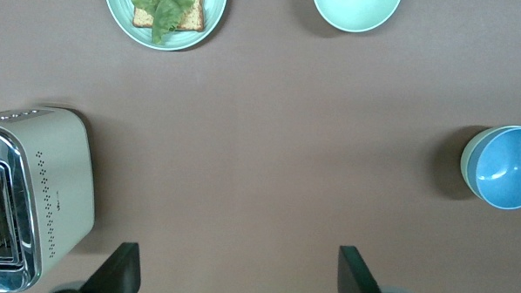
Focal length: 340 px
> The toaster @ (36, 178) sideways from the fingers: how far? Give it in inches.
12.0in left.
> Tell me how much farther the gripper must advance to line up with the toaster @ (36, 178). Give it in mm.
304mm forward.
